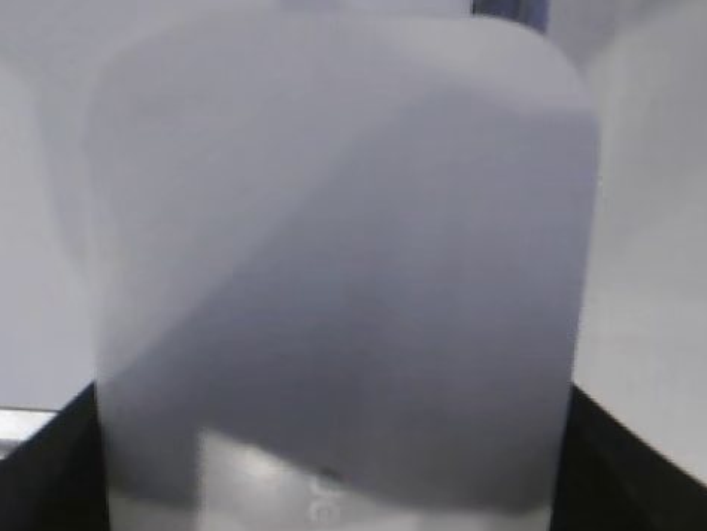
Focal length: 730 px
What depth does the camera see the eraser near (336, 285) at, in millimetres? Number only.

89

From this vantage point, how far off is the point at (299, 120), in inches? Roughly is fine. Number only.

3

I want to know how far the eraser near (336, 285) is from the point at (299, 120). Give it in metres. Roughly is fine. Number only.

0.02

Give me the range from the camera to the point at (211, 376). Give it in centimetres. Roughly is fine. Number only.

9

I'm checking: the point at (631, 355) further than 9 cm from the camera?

Yes.

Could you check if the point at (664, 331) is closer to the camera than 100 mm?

No.

